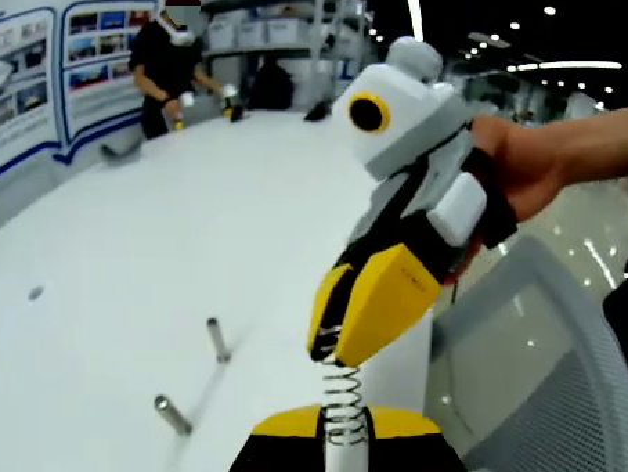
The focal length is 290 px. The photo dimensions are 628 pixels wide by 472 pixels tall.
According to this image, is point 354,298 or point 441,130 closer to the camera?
point 354,298

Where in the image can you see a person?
(174, 47)

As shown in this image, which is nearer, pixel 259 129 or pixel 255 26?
pixel 259 129

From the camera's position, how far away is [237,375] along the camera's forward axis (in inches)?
10.34

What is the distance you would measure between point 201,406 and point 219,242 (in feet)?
0.914

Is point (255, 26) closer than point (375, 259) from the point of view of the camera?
No

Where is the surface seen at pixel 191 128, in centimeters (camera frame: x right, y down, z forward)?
(-62.6, -55.9, 133.9)

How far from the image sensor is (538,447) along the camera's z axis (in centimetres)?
12.8

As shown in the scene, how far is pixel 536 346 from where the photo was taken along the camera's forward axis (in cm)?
19.5

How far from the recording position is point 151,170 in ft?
2.574

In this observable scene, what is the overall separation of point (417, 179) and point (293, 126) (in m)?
1.232

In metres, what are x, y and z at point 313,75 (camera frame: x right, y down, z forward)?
(-0.028, -1.275, 2.082)

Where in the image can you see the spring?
[340,404]

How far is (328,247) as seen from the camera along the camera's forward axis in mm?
463

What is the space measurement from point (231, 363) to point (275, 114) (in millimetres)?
1597

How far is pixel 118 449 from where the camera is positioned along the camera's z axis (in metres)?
0.173

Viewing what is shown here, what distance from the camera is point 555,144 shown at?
0.149 metres

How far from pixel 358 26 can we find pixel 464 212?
139.60 inches

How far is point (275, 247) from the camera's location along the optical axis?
1.500 ft
